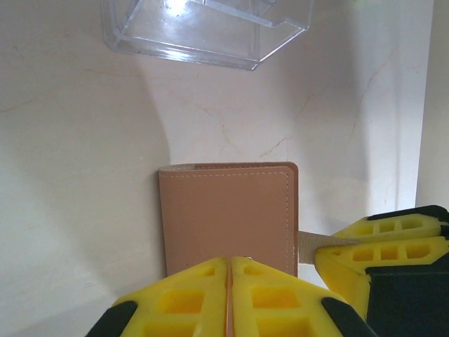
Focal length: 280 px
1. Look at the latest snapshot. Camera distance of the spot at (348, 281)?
Close to 132 millimeters.
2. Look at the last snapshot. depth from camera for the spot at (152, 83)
Its depth is about 148 millimeters.
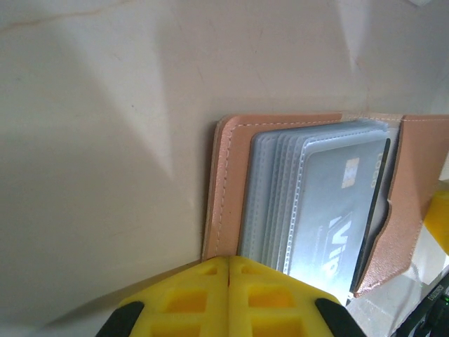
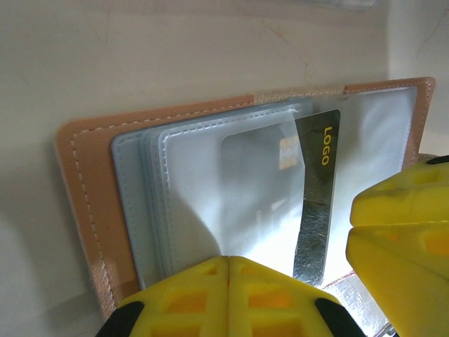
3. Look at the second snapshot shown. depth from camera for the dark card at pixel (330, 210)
The camera is 98 millimeters from the dark card at pixel (330, 210).
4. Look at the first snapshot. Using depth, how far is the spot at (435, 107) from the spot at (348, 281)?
Looks like 583 millimeters.
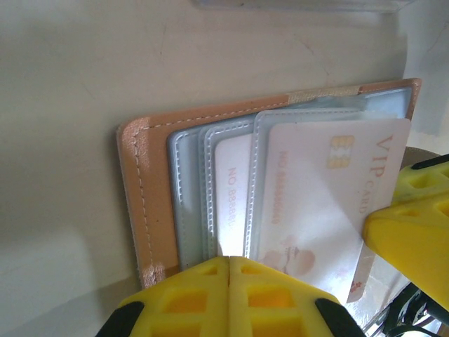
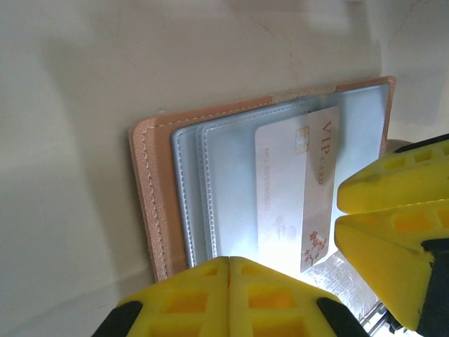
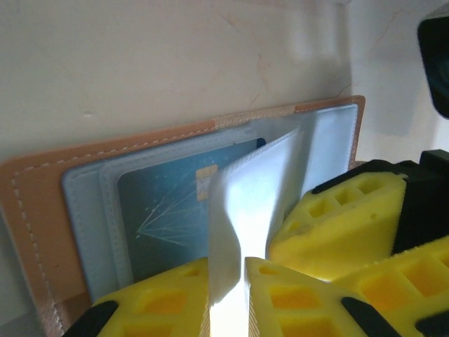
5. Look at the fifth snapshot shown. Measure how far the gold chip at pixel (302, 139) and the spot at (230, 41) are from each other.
Estimated: 52 millimeters.
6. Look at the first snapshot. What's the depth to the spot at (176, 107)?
161 millimeters.
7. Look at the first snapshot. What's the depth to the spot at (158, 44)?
Roughly 148 millimeters.
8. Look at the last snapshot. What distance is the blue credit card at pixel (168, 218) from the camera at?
84 millimeters.
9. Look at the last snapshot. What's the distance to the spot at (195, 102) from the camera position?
It's roughly 88 millimeters from the lens.
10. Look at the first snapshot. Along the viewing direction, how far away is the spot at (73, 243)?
About 130 millimeters from the camera.
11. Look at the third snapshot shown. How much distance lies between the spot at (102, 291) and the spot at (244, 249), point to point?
Around 45 millimeters.
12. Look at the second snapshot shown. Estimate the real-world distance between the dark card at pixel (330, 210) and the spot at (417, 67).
Roughly 106 millimeters in a straight line.
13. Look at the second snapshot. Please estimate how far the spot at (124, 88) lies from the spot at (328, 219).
They're about 79 millimeters apart.
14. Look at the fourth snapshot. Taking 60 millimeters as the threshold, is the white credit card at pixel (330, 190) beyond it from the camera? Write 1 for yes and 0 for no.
1
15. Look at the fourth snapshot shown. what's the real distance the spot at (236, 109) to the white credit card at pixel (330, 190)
It comes to 45 millimeters.
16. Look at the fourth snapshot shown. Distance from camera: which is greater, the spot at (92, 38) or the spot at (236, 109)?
I'd go with the spot at (236, 109).
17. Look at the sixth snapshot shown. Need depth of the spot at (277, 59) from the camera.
The camera is 106 millimeters from the spot at (277, 59).
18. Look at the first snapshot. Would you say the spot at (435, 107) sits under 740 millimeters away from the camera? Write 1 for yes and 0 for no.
1
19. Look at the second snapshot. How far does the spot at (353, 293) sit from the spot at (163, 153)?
They're about 128 millimeters apart.
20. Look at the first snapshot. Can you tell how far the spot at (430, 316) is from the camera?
The spot at (430, 316) sits about 115 millimeters away.
